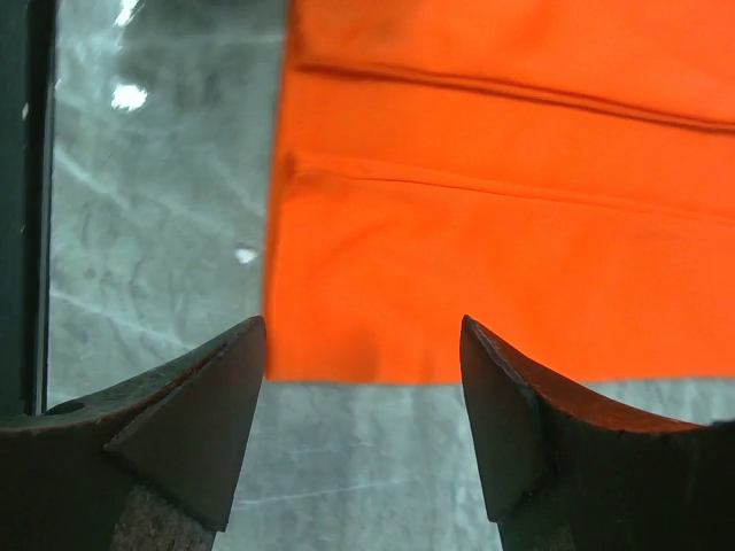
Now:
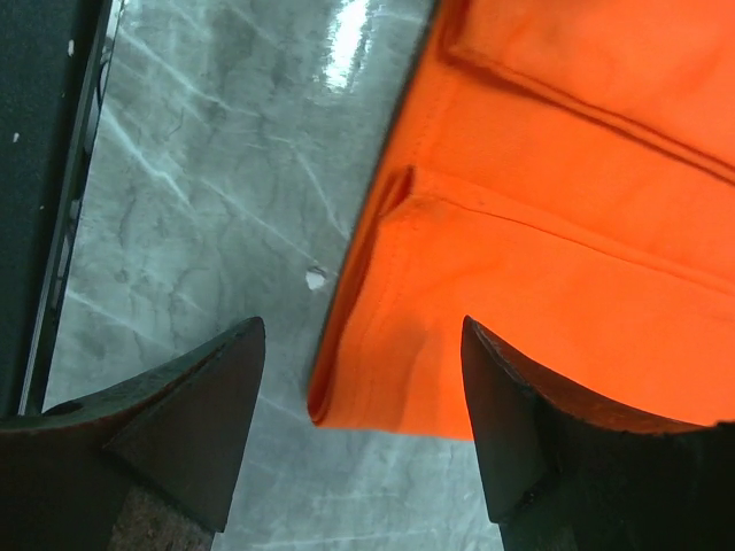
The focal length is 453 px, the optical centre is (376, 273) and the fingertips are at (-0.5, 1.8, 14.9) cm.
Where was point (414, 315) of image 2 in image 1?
[333, 276]
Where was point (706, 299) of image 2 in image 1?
[619, 219]
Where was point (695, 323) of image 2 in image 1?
[615, 243]
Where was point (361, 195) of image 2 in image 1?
[267, 180]
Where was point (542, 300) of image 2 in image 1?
[450, 244]
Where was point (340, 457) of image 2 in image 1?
[306, 411]
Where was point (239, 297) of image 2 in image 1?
[185, 278]
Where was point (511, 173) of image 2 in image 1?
[387, 143]
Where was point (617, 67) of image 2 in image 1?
[454, 38]
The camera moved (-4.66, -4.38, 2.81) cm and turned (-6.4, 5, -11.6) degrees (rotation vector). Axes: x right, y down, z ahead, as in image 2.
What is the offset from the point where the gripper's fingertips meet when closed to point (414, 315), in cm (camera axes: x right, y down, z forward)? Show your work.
Match in image 1: (333, 276)
Lens distortion: small
Without the rotation = (333, 276) rotated by (6.4, -5, 11.6) degrees = (298, 212)
Disparity in x = 298 - 414 = -116 px
Pixels from centre = 298 - 376 = -78 px
Depth = (focal length * move right - pixels from centre * move ahead) / disparity = (453 * (-4.66) - (-78) * 2.81) / (-116) = (-2110.98 - (-219.18)) / (-116) = -1891.8 / (-116) = 16.3 cm
Right of the camera = (x - centre x) * depth / focal length = (414 - 376) * 16.3 / 453 = 1.4 cm
Down from the camera = (y - centre y) * depth / focal length = (315 - 273) * 16.3 / 453 = 1.5 cm
From the fingertips = (right, down, depth) - fingertips = (1.4, 1.5, 16.3) - (-0.5, 1.8, 14.9) = (1.9, -0.3, 1.4) cm
Is that point where the fingertips would close? maybe
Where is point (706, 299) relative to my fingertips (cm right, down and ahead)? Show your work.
Match in image 1: (619, 219)
Lens distortion: small
Without the rotation = (619, 219) rotated by (6.4, -5, 11.6) degrees = (584, 216)
Disparity in x = 584 - 706 = -122 px
Pixels from centre = 584 - 376 = 208 px
Depth = (focal length * move right - pixels from centre * move ahead) / disparity = (453 * (-4.66) - 208 * 2.81) / (-122) = (-2110.98 - 584.48) / (-122) = -2695.46 / (-122) = 22.1 cm
Right of the camera ≈ 16.4 cm
Down from the camera ≈ 1.3 cm
From the fingertips = (right, down, depth) - fingertips = (16.4, 1.3, 22.1) - (-0.5, 1.8, 14.9) = (16.9, -0.5, 7.2) cm
Is that point where the fingertips would close? no
